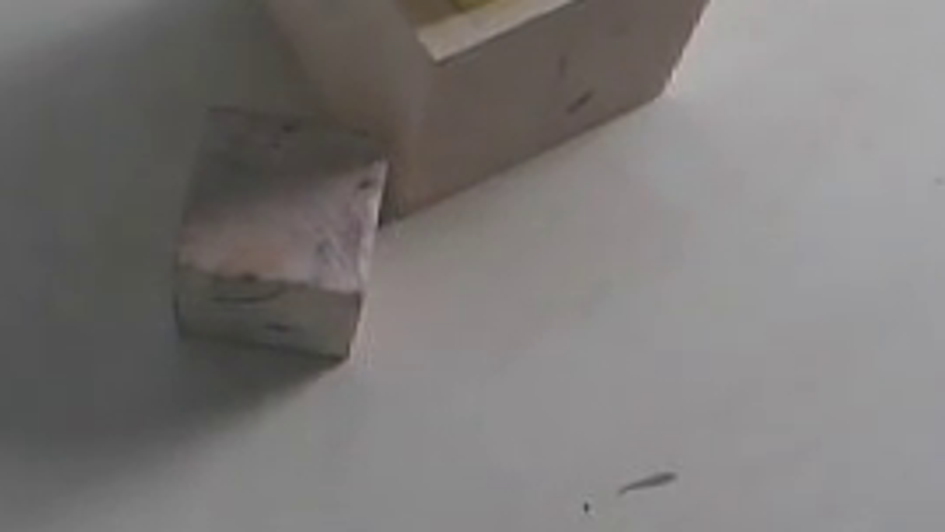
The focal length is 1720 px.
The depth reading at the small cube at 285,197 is 14.2 in.
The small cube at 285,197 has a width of 1.5 in.
